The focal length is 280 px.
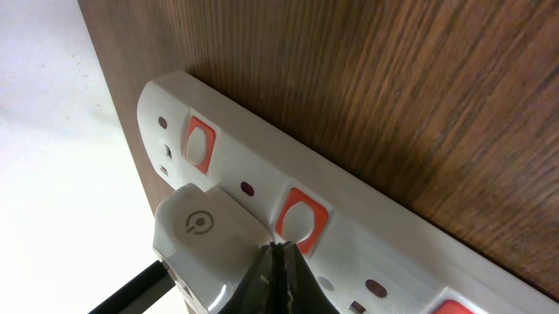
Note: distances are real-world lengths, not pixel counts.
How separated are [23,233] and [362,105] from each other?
0.30 m

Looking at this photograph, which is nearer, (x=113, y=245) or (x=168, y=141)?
(x=168, y=141)

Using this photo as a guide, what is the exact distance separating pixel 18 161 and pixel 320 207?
9.51 inches

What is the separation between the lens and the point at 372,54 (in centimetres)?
7.7

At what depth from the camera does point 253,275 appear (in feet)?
0.23

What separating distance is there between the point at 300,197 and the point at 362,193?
21mm

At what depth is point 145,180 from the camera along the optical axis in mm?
301

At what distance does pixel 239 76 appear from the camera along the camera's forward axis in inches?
4.55

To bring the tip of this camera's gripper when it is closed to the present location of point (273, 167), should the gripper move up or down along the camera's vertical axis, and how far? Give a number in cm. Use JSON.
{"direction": "up", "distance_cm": 3.1}

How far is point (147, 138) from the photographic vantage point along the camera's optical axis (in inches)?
5.84

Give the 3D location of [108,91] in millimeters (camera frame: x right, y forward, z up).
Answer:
(-140, 234, 55)

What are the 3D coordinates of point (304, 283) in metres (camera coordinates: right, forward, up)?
(0.006, 0.066, -0.030)

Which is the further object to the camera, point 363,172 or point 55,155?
point 55,155

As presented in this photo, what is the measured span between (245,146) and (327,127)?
31 millimetres

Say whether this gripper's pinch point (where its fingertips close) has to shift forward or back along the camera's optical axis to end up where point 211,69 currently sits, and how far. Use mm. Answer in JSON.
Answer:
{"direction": "forward", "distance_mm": 31}

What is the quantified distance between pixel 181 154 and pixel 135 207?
0.25 m

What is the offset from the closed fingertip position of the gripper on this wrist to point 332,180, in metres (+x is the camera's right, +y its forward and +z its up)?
(0.019, 0.002, 0.027)

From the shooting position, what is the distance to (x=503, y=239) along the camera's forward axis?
77 millimetres

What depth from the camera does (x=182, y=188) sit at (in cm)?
10.5

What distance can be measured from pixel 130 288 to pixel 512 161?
0.390ft

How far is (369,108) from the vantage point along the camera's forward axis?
85 millimetres

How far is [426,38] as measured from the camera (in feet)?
0.22

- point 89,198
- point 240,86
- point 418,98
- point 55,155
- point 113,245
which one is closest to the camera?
point 418,98

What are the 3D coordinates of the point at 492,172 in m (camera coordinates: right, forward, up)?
(0.055, 0.071, -0.004)

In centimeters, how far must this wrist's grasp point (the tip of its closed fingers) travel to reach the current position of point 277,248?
0.9

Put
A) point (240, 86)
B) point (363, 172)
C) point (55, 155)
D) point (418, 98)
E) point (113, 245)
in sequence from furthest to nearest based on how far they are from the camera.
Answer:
point (113, 245)
point (55, 155)
point (240, 86)
point (363, 172)
point (418, 98)

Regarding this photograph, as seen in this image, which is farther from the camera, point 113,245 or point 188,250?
point 113,245
